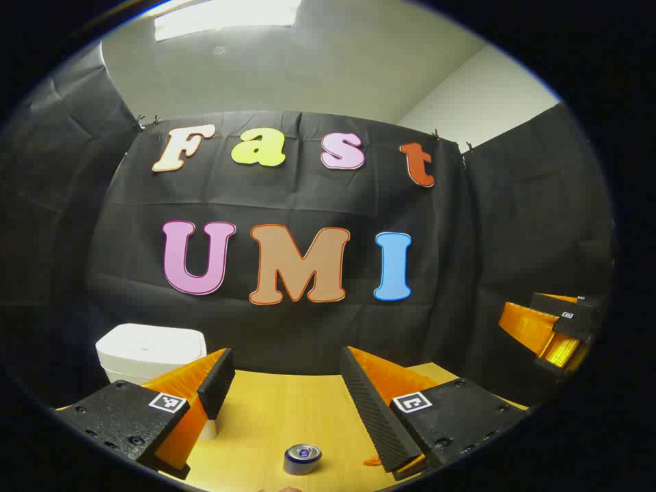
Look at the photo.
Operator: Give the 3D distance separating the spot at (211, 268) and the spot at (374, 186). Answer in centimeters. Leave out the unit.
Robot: 67.9
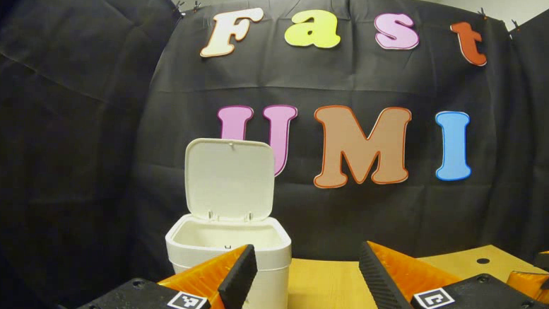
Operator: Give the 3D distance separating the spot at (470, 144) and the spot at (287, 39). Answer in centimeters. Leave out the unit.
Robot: 84.0
